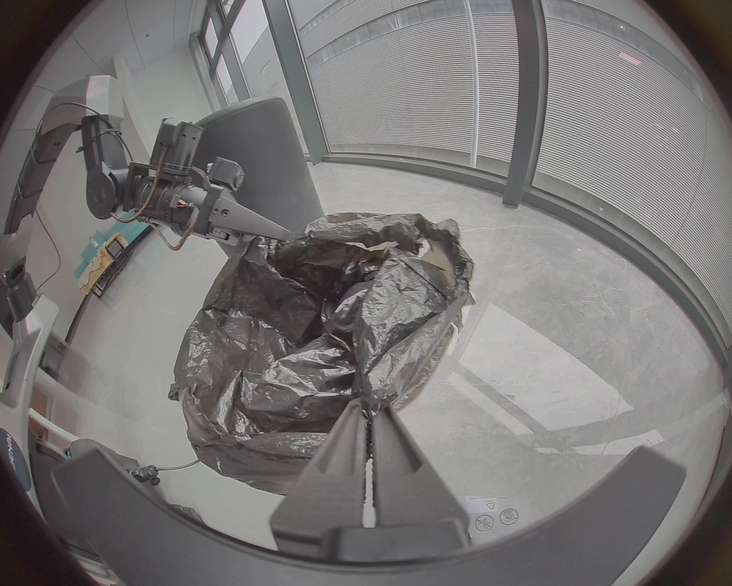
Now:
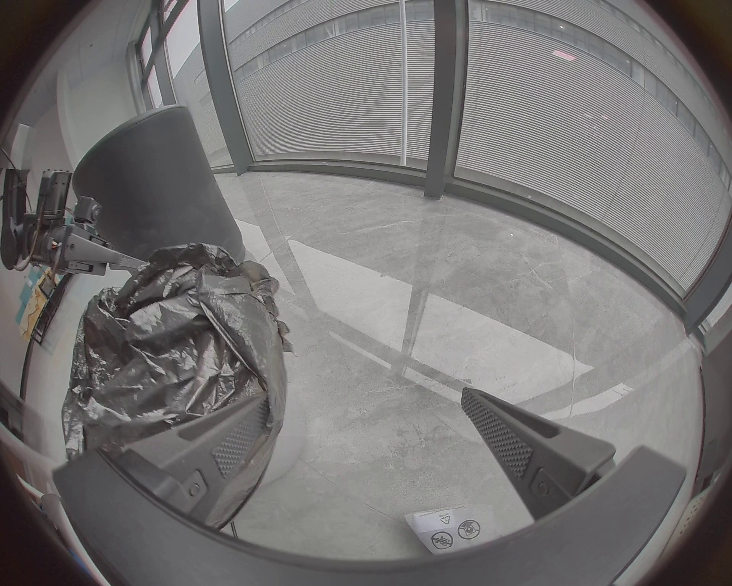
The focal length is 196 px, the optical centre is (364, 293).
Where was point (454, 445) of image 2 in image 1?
[506, 444]
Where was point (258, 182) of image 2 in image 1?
[334, 173]
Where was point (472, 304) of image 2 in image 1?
[542, 319]
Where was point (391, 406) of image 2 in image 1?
[460, 400]
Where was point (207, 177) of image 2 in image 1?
[304, 168]
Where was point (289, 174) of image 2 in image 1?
[365, 168]
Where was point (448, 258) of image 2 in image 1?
[523, 270]
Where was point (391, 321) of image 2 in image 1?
[468, 323]
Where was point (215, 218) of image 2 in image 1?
[309, 207]
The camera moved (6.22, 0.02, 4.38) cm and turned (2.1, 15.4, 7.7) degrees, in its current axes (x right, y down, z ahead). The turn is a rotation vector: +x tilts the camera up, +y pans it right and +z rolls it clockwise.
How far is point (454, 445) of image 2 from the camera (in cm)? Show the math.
Same point in image 1: (506, 444)
Lens distortion: too large to triangulate
Depth by eye ≈ 22.7 cm
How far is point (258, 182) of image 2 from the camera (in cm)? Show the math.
Same point in image 1: (334, 173)
Lens distortion: too large to triangulate
Depth by eye ≈ 102.7 cm
